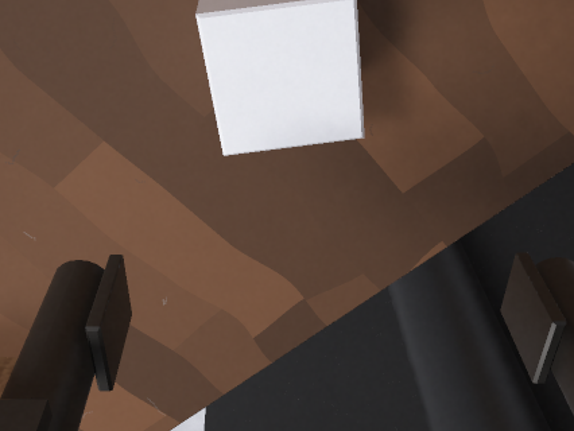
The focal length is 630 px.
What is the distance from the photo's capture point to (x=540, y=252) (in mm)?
654

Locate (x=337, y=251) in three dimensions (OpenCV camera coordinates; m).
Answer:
(0.022, 0.015, 0.270)

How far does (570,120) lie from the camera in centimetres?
24.1

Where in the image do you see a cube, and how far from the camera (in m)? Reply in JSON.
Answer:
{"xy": [282, 57], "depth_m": 0.176}

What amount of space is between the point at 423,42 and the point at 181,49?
8.5 centimetres

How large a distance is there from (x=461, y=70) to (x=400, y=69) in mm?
22

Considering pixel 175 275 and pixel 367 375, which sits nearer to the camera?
pixel 175 275

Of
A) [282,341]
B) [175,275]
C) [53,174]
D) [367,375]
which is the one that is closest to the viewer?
[53,174]

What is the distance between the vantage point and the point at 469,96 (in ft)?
0.765

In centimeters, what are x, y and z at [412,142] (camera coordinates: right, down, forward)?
(4.9, -2.8, 24.3)

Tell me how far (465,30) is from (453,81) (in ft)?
0.062

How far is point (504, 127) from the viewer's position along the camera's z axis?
0.791 feet

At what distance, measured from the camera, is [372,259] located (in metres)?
0.273

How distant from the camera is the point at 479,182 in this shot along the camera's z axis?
0.835ft

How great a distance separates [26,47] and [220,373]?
0.560 ft

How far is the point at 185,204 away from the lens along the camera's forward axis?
0.829ft

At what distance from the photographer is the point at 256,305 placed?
0.284 metres

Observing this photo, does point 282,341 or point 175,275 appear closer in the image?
point 175,275
